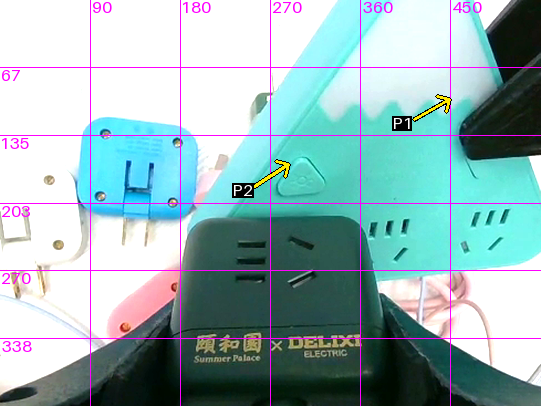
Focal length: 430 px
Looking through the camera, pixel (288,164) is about 13.2 cm away.
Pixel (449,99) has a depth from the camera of 12.9 cm.
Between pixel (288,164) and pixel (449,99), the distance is 5.3 cm.
